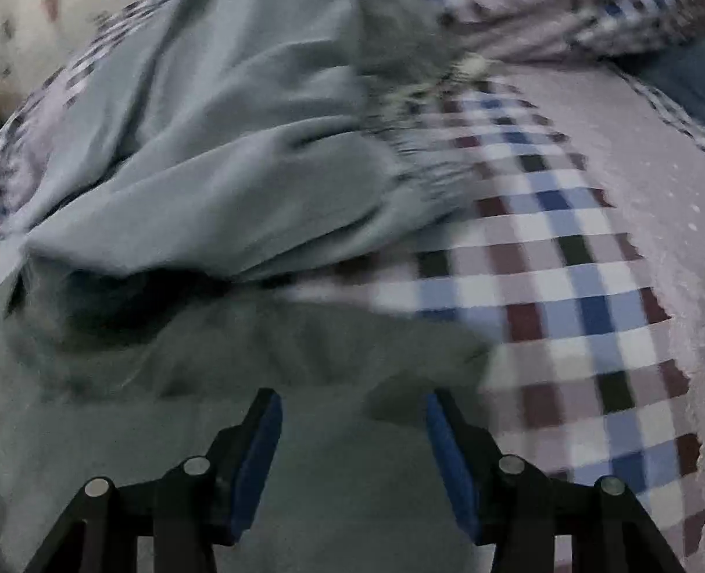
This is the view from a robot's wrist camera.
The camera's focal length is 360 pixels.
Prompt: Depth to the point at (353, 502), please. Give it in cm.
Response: 13.0 cm

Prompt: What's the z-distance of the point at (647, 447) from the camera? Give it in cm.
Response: 12.6 cm

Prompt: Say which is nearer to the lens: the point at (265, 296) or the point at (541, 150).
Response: the point at (265, 296)

